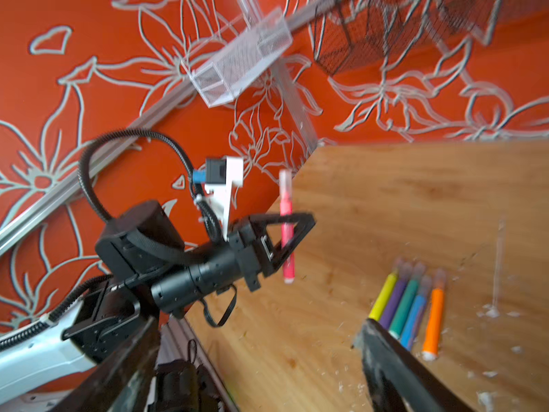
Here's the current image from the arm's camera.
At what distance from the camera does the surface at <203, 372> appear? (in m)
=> approx. 0.491 m
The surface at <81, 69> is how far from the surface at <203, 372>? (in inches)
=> approx. 25.9 in
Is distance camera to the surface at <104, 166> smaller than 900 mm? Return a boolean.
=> true
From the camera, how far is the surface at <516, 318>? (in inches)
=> approx. 13.2 in
